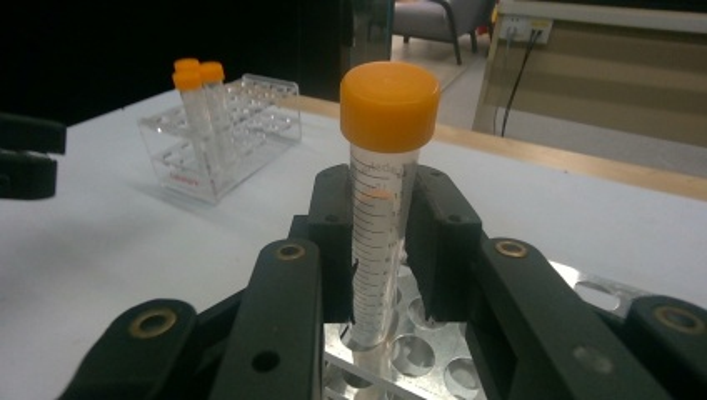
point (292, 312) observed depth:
5.5 cm
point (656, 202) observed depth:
36.3 cm
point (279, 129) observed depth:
41.8 cm
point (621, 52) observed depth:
122.2 cm
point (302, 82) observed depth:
149.7 cm
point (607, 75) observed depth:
127.3 cm
